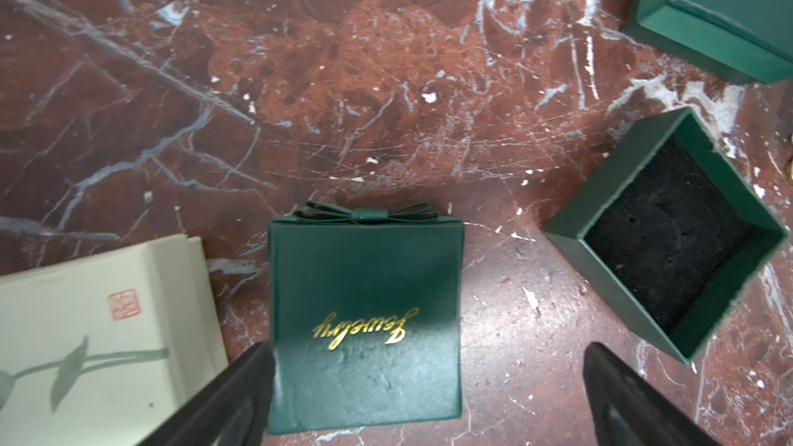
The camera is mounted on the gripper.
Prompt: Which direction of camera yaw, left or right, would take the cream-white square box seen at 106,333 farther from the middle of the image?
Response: right

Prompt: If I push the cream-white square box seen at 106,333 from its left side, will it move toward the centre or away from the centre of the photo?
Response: toward the centre

